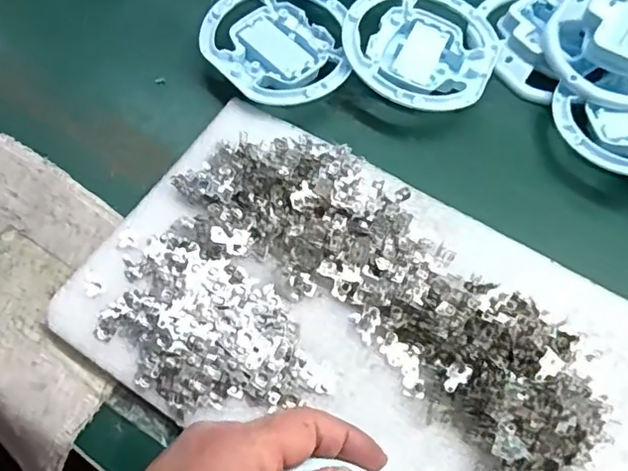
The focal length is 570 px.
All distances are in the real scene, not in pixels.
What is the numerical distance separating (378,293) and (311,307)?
37 mm

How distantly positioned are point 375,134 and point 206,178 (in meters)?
0.12

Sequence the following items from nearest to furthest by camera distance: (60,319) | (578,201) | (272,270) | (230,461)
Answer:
1. (230,461)
2. (60,319)
3. (272,270)
4. (578,201)

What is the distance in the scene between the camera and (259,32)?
0.40 m

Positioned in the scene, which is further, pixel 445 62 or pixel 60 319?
pixel 445 62

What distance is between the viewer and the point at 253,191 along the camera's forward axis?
1.077ft

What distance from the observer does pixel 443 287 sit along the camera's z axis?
0.33 metres

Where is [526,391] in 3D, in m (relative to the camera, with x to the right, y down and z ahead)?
(0.102, 0.076, 0.298)

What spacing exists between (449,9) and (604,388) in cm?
26.2

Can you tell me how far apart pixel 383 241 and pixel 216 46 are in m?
0.17

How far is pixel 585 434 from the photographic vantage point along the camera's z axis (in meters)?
0.30

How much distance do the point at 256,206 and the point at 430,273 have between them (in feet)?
0.34

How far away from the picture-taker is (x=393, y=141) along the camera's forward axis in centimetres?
38.3

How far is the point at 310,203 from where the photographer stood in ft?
1.06

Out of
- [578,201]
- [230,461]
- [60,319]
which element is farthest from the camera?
[578,201]

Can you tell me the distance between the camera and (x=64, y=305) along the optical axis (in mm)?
294

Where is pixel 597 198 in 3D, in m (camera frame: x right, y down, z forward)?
(0.177, -0.024, 0.389)

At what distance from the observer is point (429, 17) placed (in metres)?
0.41

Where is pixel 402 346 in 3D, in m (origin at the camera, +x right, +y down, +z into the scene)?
(0.045, 0.058, 0.311)

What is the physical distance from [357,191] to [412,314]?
0.250 feet

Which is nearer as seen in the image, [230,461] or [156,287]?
[230,461]

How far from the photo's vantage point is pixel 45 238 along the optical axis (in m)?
0.32

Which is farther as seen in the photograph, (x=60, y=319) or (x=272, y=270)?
(x=272, y=270)
